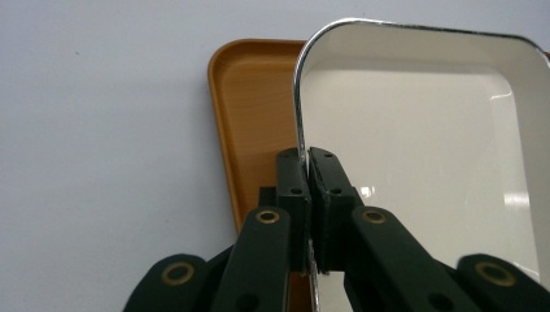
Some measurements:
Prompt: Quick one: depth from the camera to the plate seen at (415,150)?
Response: Roughly 6.9 inches.

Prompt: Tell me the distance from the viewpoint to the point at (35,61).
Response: Roughly 6.1 inches.

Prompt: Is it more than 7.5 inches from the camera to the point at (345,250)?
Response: No.

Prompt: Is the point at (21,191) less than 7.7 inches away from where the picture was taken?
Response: Yes.

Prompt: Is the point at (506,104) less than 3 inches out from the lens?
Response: No.

